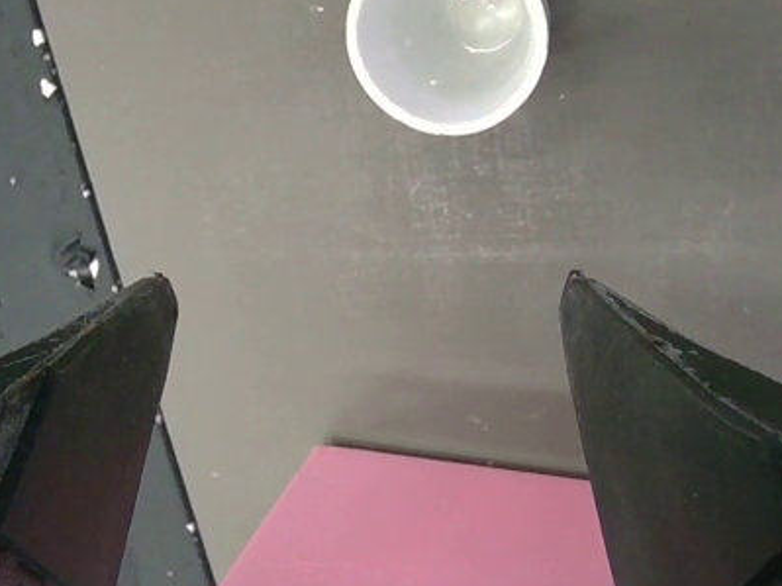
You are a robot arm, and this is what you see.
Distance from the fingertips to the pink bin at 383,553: eleven centimetres.
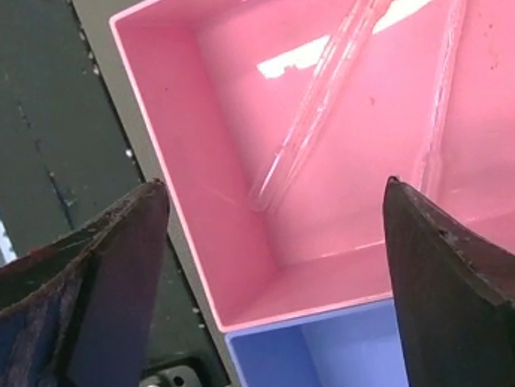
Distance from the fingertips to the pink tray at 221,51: eighteen centimetres.
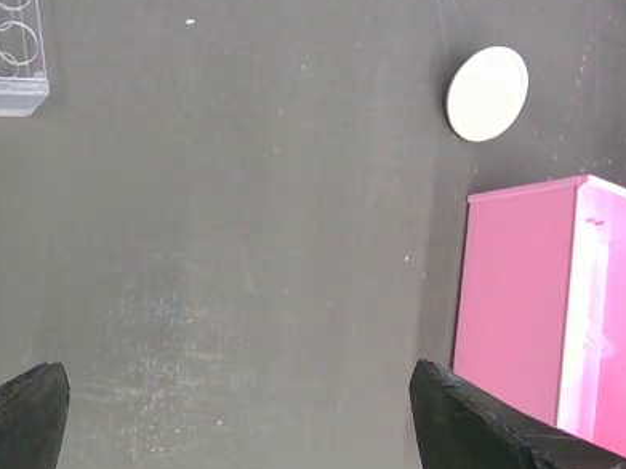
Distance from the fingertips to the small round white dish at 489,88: twenty-nine centimetres.
